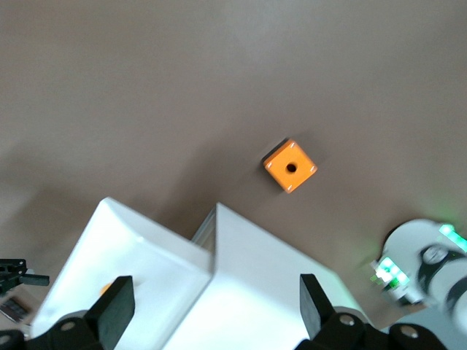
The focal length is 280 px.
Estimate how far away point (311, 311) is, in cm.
12.4
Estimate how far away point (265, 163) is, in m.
0.562
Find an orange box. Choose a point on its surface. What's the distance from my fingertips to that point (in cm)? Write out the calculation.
Where the fingertips would meet: pixel (216, 278), depth ~ 16.4 cm
Orange box: pixel (287, 164), depth ~ 55.7 cm
Ahead = object depth - fingertip depth = 55.7 - 16.4 = 39.3 cm
Right of the fingertips ~ 11.4 cm
Down from the fingertips ~ -8.3 cm
Total distance = sqrt(ahead**2 + right**2 + down**2) = sqrt(39.3**2 + 11.4**2 + (-8.3)**2) = 41.8 cm
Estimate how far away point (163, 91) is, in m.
0.567
